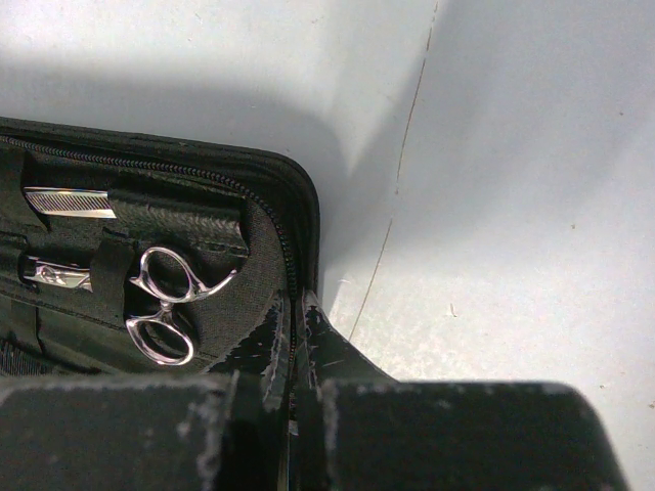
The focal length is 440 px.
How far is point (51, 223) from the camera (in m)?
0.18
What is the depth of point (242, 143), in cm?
14.8
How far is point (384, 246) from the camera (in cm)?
14.3
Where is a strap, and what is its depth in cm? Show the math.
Pixel: (7, 196)
Opposite edges: (0, 148), (23, 224)
Size in pixels = √((23 − 0)² + (224 − 148)²) = 79 px
Physical size ≈ 3.2 cm
Distance from the camera = focal length × physical size / size in pixels = 440 × 3.2 / 79 = 17.8 cm
